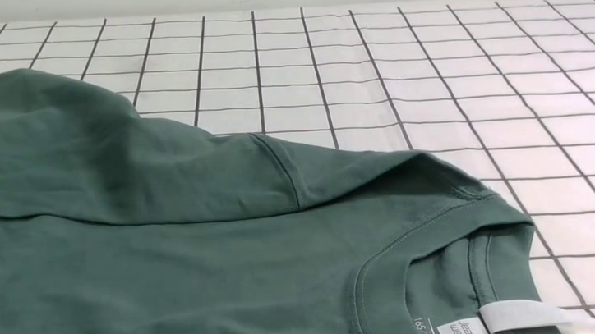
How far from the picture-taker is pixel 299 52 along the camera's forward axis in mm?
648

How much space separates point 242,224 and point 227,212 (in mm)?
12

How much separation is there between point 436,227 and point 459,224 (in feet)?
0.040

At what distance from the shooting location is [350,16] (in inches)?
28.67

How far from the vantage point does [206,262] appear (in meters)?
0.387

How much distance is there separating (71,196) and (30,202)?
24 mm

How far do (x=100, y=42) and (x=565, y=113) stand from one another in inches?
15.48

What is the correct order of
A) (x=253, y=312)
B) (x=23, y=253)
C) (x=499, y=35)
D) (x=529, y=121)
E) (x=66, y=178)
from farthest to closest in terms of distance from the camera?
1. (x=499, y=35)
2. (x=529, y=121)
3. (x=66, y=178)
4. (x=23, y=253)
5. (x=253, y=312)

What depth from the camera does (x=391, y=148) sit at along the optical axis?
0.497 m

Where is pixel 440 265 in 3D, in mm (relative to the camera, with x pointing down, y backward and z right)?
(51, -386, 74)

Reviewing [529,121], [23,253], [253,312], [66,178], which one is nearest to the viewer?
[253,312]

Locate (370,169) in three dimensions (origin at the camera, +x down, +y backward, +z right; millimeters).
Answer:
(2, -434, 42)

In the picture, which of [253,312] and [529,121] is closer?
[253,312]

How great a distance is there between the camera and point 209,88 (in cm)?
58.2

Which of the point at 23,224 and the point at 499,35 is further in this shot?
the point at 499,35

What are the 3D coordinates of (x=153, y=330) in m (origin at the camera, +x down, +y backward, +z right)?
(0.076, -0.340, -0.067)

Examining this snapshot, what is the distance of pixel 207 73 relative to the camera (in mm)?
609

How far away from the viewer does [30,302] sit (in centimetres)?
35.8

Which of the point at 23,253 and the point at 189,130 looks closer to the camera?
the point at 23,253

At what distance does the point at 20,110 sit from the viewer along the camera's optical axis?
0.508 metres

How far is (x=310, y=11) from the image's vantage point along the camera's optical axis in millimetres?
739

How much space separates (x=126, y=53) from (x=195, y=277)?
1.066 feet

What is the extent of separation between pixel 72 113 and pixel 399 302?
256 millimetres
